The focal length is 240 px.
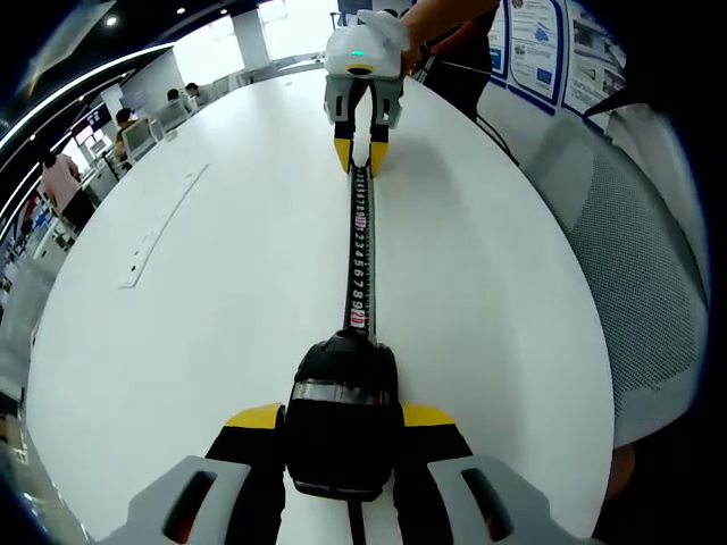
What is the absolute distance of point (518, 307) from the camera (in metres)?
0.177

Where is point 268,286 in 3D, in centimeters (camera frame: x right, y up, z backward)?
(-7.3, 0.1, -20.9)

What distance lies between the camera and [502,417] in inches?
5.22

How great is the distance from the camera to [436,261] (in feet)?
0.683

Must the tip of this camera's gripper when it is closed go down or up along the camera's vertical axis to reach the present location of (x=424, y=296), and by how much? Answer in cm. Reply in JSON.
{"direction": "up", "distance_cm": 5.1}

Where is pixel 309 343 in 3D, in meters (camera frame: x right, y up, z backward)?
(-0.031, -0.043, -0.178)

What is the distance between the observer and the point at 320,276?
20.9 centimetres

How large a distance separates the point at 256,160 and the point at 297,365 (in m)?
0.349

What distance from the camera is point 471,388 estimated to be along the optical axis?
0.486ft

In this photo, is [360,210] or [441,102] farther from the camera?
[441,102]

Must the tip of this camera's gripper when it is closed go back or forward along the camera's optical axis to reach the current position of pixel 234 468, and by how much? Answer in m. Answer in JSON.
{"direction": "back", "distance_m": 0.063}

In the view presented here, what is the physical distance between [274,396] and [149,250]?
29.8 cm

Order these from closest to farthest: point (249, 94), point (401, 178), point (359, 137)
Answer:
point (401, 178)
point (359, 137)
point (249, 94)

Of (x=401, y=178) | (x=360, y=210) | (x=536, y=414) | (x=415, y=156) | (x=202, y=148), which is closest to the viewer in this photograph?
(x=536, y=414)

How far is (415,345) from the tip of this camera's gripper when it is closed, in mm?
73

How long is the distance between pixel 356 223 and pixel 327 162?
0.473 feet

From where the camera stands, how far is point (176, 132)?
0.660 metres

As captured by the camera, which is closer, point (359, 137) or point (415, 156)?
point (415, 156)

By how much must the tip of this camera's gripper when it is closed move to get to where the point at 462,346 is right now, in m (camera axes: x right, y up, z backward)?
(0.083, 0.013, -0.050)

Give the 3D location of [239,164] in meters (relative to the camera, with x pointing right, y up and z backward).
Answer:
(-0.196, 0.218, -0.353)

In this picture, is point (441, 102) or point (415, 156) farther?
point (441, 102)

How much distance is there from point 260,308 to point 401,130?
396mm

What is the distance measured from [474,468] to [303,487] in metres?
0.073

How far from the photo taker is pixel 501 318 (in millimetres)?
174

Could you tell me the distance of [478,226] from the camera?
0.228 m

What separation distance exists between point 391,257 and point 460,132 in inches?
14.58

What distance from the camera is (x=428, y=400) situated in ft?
0.488
